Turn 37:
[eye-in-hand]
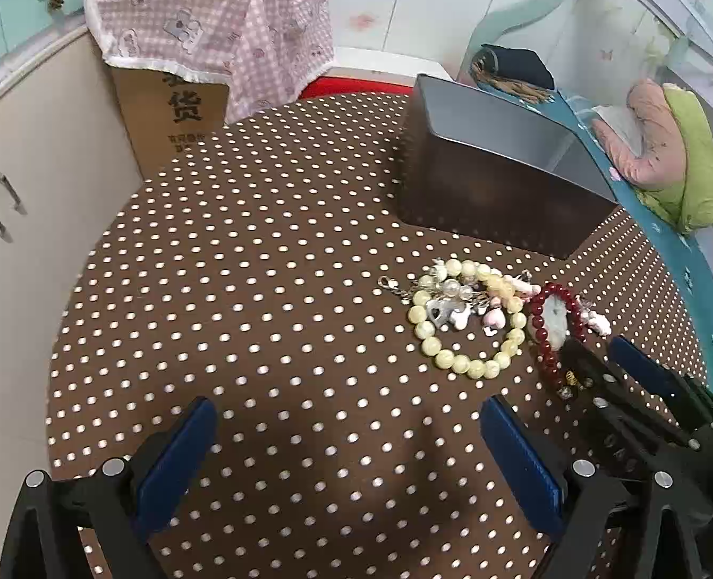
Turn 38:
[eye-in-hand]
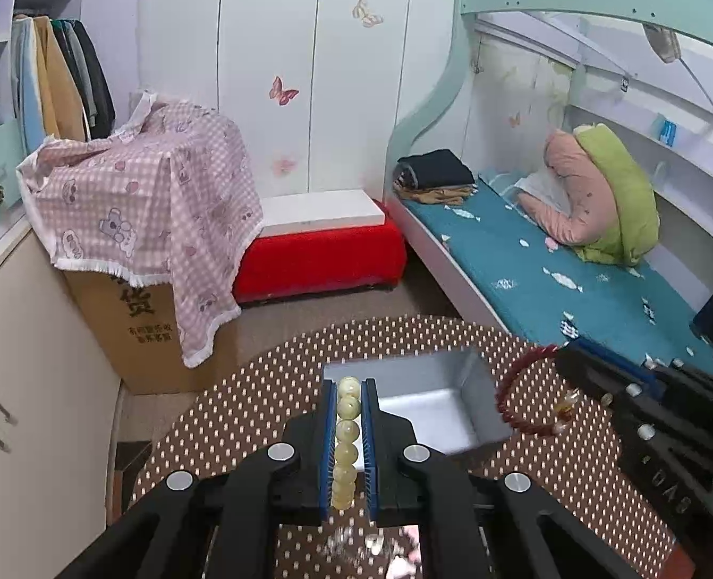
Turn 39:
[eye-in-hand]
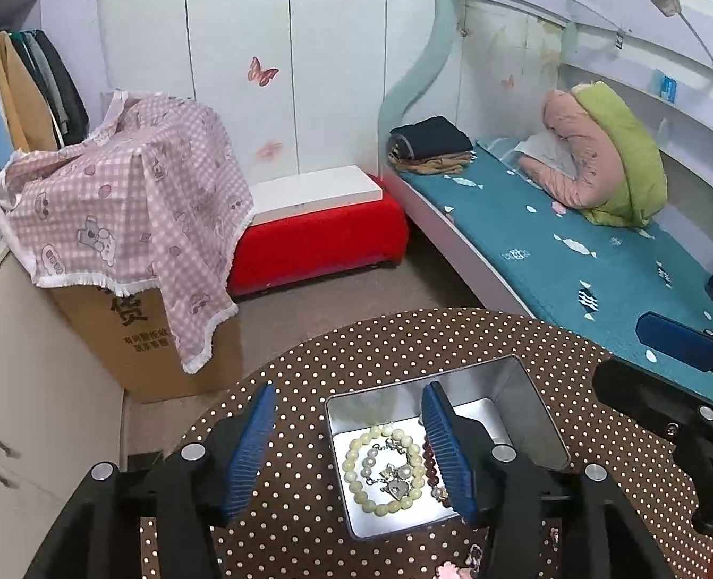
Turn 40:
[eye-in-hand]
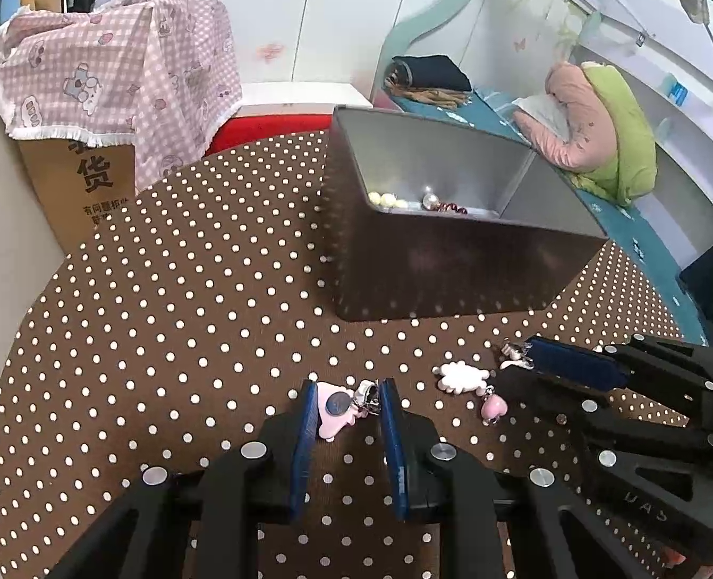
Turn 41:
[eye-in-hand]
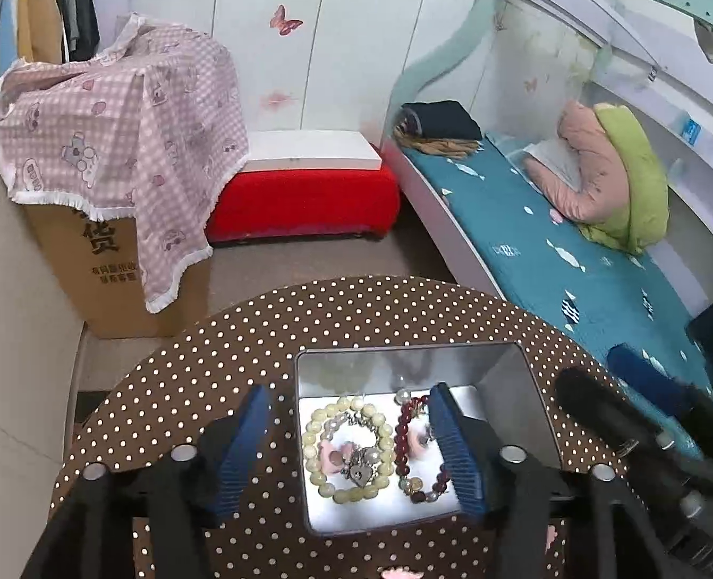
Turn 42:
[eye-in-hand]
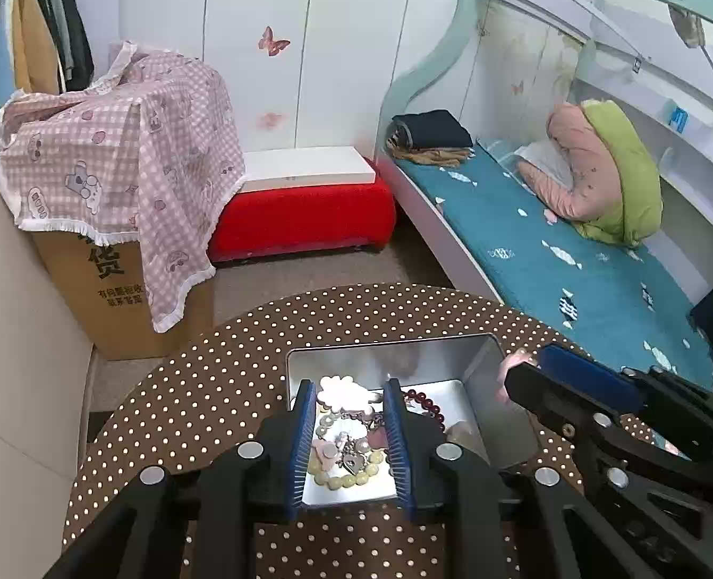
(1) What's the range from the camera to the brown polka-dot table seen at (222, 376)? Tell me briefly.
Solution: Roughly 243 millimeters.
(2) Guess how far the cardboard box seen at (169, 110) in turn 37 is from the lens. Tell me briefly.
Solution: Looks like 712 millimeters.
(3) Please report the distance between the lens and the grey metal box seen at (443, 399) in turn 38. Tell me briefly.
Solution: 317 millimeters from the camera.
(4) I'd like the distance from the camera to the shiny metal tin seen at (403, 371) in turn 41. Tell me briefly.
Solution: It's about 201 millimeters away.
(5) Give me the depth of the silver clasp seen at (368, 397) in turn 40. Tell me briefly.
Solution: I'd estimate 130 millimeters.
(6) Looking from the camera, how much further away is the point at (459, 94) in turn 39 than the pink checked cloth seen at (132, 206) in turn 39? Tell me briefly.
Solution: 822 millimeters, approximately.
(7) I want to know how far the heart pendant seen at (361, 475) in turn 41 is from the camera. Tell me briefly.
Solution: About 185 millimeters from the camera.
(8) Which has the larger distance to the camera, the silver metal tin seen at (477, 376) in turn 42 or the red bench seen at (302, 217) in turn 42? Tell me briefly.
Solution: The red bench, it's more distant.
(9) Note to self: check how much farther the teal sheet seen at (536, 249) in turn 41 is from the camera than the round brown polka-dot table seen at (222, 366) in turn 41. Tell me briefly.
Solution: About 710 millimeters.
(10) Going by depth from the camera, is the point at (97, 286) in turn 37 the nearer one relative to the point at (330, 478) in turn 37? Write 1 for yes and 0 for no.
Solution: 0
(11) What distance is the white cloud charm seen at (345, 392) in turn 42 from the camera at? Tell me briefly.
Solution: 125 millimeters from the camera.
